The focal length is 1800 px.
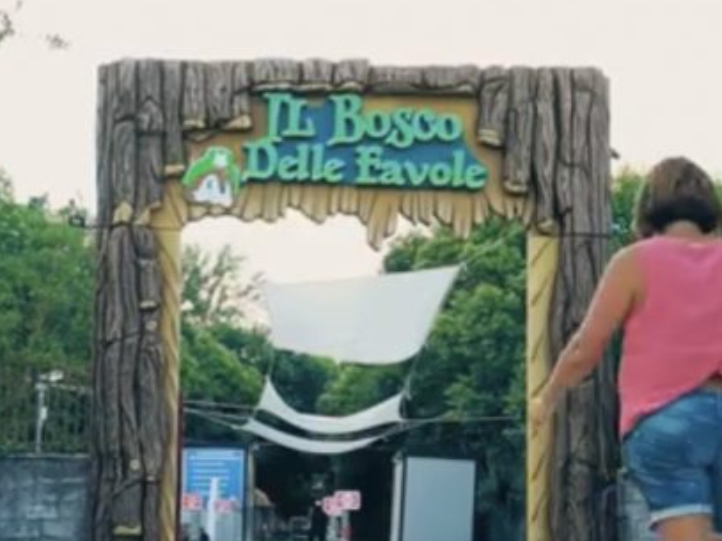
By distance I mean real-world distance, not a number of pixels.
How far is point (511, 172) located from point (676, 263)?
1146 centimetres

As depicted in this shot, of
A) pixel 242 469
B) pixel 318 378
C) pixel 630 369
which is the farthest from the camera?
pixel 318 378

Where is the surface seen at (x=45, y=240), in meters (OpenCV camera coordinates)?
(-8.51, -0.81, 48.99)

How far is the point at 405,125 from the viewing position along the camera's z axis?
655 inches

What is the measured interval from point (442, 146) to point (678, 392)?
38.5 feet

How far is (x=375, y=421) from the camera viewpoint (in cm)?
2860

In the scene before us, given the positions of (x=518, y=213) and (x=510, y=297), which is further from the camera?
(x=510, y=297)

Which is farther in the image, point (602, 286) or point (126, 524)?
point (126, 524)

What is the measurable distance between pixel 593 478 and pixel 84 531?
4.71m

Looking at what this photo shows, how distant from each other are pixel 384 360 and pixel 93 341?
444 cm

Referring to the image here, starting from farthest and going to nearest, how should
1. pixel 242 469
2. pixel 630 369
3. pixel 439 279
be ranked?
pixel 242 469
pixel 439 279
pixel 630 369

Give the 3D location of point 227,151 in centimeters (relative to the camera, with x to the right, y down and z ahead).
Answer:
(-122, -109, 1667)

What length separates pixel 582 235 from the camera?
16494 mm

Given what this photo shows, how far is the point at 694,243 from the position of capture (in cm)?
523

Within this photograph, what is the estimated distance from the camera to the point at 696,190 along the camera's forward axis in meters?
5.34

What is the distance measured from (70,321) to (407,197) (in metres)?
31.5

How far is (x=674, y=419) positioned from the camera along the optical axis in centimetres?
497

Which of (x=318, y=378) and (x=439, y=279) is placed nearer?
(x=439, y=279)

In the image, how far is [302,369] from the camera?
2519 inches

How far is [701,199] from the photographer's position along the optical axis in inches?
209

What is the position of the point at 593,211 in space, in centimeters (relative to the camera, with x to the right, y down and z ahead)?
(214, -54, 1656)

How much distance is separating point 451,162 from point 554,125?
1.02m

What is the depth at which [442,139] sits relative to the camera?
16.7 metres
